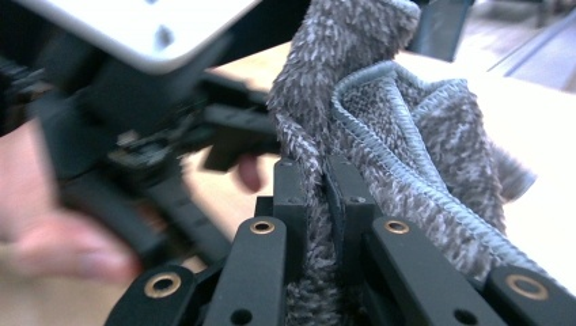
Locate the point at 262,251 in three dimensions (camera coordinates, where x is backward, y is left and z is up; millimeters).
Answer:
(-73, 6, -22)

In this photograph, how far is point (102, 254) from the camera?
7.8cm

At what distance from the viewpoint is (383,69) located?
0.474 feet

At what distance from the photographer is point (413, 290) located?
2.45 inches

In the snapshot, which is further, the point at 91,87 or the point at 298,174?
the point at 298,174

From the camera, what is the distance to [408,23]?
14.4 centimetres

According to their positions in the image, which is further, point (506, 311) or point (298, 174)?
point (298, 174)

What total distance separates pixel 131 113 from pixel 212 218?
36 millimetres

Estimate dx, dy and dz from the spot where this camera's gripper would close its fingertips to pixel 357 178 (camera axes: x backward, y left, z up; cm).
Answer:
(1.1, -1.5, 0.1)

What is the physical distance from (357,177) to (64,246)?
8.9 centimetres

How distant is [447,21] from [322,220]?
1898 millimetres

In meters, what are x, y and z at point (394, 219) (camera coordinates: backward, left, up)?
(-0.088, -0.032, -0.017)

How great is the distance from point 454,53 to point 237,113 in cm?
199.0

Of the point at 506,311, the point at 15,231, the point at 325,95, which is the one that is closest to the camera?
the point at 506,311

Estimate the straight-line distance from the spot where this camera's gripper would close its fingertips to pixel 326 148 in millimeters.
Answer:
19

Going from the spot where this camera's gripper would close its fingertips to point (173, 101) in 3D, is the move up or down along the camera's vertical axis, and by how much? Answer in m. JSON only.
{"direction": "up", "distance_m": 0.021}

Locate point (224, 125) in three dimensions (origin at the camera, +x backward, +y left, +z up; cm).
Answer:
(-11.8, 2.5, 1.5)

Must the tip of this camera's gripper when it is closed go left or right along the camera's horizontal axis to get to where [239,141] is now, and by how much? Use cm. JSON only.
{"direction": "left", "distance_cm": 3.0}

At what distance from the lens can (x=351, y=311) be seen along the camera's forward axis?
9.4 cm

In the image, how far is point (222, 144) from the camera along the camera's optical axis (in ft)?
0.439

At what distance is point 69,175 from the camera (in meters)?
0.073

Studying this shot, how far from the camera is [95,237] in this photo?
3.08 inches

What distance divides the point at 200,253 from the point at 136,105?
0.043 metres

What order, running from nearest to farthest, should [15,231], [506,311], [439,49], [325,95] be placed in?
[506,311], [15,231], [325,95], [439,49]

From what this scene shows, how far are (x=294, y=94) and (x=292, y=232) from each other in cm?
6.6

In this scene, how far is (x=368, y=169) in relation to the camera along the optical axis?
0.123m

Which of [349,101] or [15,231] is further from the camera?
[349,101]
